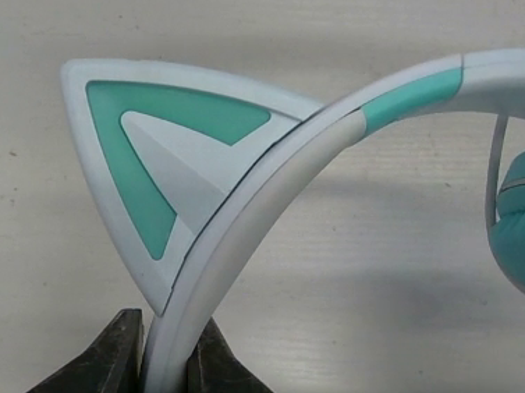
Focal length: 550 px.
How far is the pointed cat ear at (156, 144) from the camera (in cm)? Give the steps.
Real size ≈ 4.0 cm
Edge pixels: (63, 72), (225, 198)
Size in pixels = √((225 − 63)² + (198 − 72)²) = 205 px
Depth = focal length × real size ÷ size in pixels = 550 × 4.0 ÷ 205 = 10.7 cm
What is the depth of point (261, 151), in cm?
11.0
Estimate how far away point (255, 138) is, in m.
0.110
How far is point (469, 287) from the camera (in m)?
0.264
